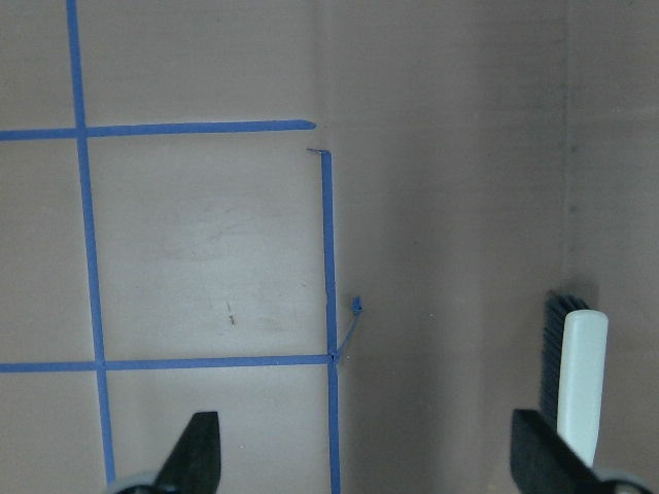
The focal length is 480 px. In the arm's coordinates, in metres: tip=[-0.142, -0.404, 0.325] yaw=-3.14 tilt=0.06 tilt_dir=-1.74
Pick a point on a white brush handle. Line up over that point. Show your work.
White brush handle: pixel (584, 333)
Where the gripper would land: (343, 289)
Offset right in the picture ≈ 0.215 m
Offset up in the picture ≈ -0.037 m
Picture right, in the arm's axes = (cos(yaw), sin(yaw)) = (cos(-3.14), sin(-3.14)) = (-1.000, -0.002)
Picture up, in the arm's axes = (-sin(yaw), cos(yaw)) = (0.002, -1.000)
Move = offset right × picture right + offset up × picture up = 0.215 × (-1.000, -0.002) + (-0.037) × (0.002, -1.000) = (-0.215, 0.037) m
New position = tip + move = (-0.142, -0.404) + (-0.215, 0.037) = (-0.357, -0.367) m
Length of the move = √((-0.215)² + 0.037²) = 0.218 m
Lined up before the move (within 0.02 m)? 0.218 ≥ 0.02, so no
